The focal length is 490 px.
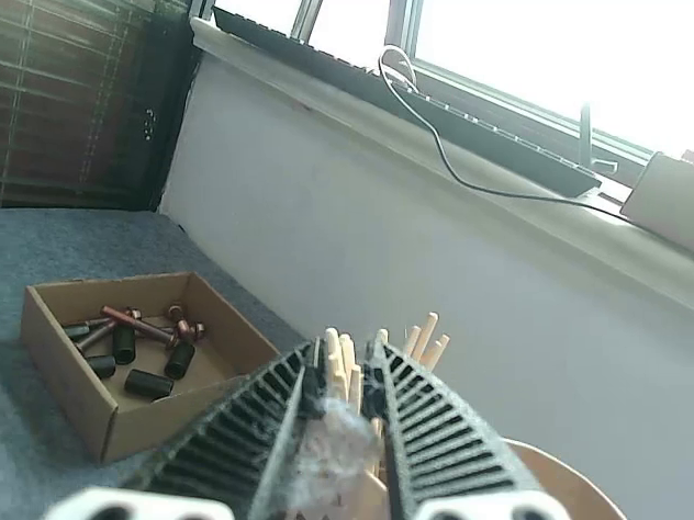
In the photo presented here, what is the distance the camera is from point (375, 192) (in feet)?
1.66

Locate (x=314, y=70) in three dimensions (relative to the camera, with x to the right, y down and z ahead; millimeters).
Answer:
(-32, -187, 489)

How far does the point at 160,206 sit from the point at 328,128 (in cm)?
31.7

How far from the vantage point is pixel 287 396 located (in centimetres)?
10.9

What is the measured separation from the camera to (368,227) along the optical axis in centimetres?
51.3

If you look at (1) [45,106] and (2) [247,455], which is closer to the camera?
(2) [247,455]

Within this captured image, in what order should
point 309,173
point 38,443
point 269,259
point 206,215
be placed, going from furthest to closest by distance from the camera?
point 206,215, point 269,259, point 309,173, point 38,443

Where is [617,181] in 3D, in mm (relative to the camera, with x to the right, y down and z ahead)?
(382, -111, 692)

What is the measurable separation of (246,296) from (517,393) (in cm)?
33.4

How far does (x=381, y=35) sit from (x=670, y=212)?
0.64 m

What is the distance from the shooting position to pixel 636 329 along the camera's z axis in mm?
373

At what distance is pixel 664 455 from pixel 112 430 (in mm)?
395

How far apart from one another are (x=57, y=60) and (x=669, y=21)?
0.74 metres

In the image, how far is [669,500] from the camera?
36.9cm

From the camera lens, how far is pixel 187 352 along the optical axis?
0.44 metres

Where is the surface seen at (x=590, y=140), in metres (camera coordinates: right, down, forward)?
(0.327, -0.160, 0.659)

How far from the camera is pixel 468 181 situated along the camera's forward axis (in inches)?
15.97

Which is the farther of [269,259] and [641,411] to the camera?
[269,259]

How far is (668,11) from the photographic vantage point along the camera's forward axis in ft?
2.01

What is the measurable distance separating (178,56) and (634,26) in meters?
0.59

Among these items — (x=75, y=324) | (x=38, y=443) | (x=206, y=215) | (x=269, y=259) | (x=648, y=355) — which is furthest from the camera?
(x=206, y=215)

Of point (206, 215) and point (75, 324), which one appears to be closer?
point (75, 324)

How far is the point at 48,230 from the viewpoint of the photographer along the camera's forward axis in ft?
1.86
